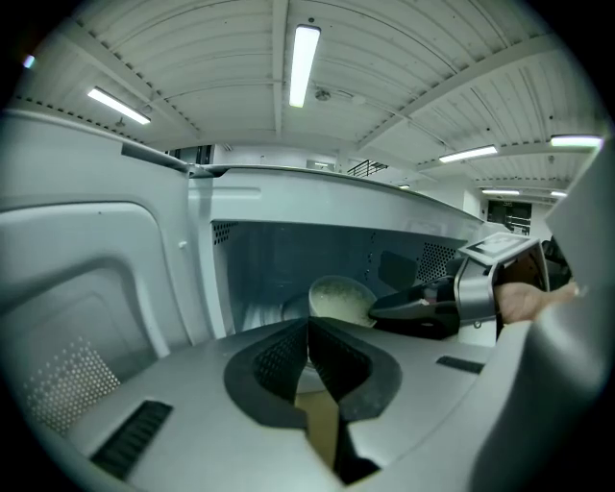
**Checking: how far is the pale bowl seen at (337, 299) from the surface at (423, 231)?**
roughly 13.2 cm

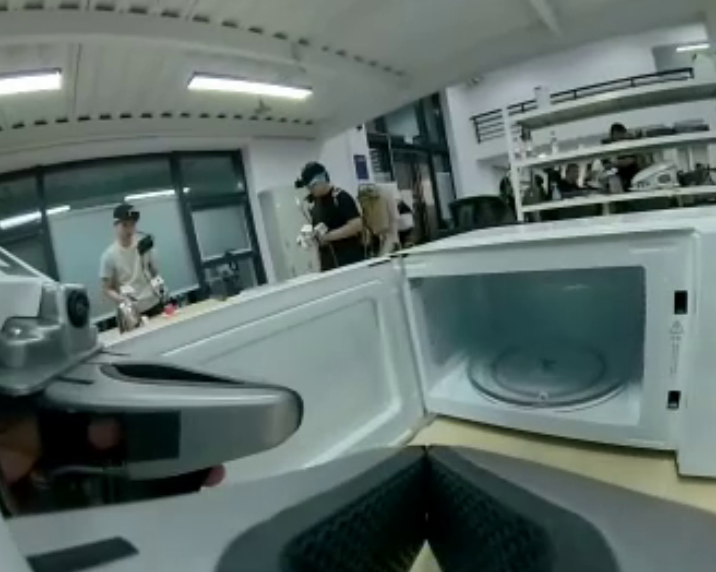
**Checking: how far is the surface at (359, 29) from the surface at (210, 77)?**
roughly 138.9 cm

